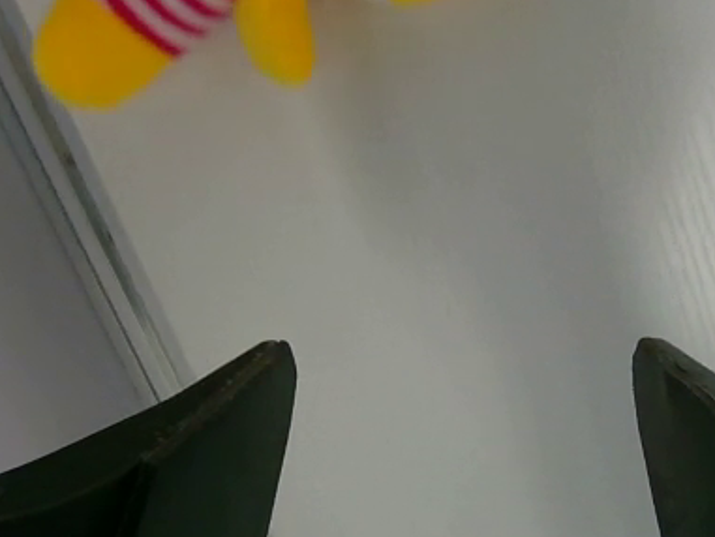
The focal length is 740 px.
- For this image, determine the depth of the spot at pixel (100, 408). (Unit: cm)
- It's 43.0 cm away.
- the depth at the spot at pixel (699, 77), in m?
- I'd say 0.252 m.
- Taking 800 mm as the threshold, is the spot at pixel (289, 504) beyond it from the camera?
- no
